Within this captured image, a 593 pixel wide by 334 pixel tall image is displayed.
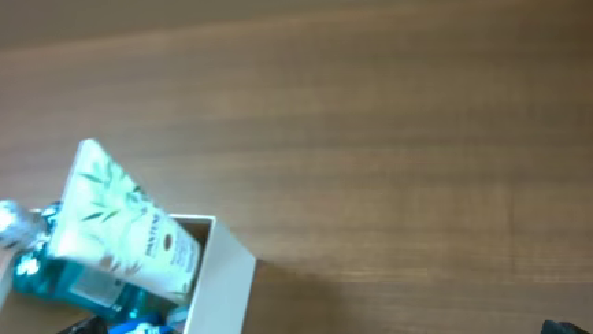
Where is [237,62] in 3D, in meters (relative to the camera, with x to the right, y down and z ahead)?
(-0.077, -0.141, 0.611)

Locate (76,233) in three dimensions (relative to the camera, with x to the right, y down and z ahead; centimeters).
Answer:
(-12.5, 3.8, 26.4)

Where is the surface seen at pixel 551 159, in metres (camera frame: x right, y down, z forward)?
(0.255, -0.008, 0.421)

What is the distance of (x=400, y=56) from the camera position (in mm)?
543

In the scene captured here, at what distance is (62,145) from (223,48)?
0.250m

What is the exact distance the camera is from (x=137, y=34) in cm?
70.0

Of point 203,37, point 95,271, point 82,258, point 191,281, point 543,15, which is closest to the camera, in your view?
point 82,258

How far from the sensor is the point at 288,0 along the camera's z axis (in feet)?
1.996

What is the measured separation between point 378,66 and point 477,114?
0.450 feet

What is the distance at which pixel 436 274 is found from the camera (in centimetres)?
39.4

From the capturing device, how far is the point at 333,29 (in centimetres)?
59.8

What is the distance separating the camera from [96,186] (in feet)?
0.930

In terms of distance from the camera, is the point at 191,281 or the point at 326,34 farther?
the point at 326,34

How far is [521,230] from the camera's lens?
394 millimetres

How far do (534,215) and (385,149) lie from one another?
163 millimetres

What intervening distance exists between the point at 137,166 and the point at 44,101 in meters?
0.224

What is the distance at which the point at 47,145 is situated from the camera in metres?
0.620

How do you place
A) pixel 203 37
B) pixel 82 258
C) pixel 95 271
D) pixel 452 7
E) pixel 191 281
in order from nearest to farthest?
1. pixel 82 258
2. pixel 191 281
3. pixel 95 271
4. pixel 452 7
5. pixel 203 37

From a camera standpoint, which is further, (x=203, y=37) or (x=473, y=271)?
(x=203, y=37)

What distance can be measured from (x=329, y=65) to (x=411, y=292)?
0.305 metres

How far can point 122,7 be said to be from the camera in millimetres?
656

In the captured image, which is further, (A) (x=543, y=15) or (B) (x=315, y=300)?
(A) (x=543, y=15)

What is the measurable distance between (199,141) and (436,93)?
28.8 cm
